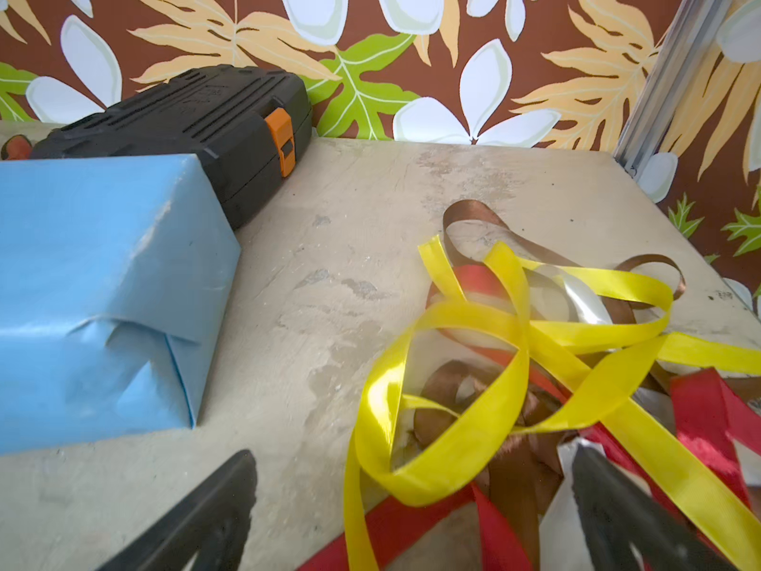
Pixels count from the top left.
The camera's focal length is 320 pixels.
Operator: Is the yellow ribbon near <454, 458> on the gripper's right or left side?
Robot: right
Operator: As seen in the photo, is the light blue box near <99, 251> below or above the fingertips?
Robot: Above
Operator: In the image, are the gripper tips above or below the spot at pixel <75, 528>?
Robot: Above
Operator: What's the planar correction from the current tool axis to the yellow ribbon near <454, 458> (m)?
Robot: 0.016 right / 0.027 down
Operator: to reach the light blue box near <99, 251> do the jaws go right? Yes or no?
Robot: No
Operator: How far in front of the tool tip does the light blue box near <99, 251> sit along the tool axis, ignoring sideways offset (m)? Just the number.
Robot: 0.064
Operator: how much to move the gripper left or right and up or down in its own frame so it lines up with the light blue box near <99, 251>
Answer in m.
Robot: 0.134 left / 0.039 up
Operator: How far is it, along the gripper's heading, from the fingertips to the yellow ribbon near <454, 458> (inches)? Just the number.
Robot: 0.9
